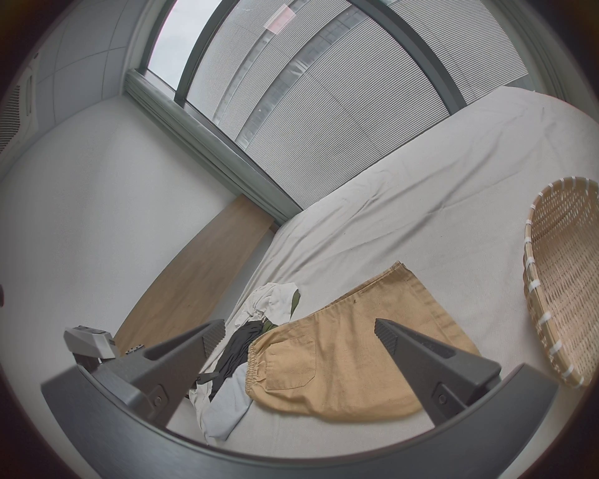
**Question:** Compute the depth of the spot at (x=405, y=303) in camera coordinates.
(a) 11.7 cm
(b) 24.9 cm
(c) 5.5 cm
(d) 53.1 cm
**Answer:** b

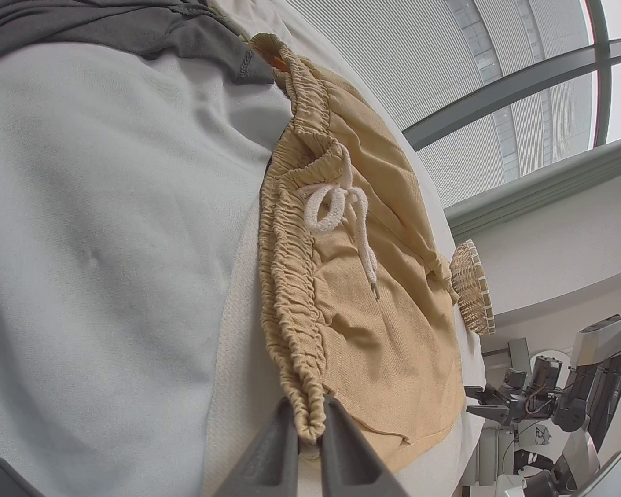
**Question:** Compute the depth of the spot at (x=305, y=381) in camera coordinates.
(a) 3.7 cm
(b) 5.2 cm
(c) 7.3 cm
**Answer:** c

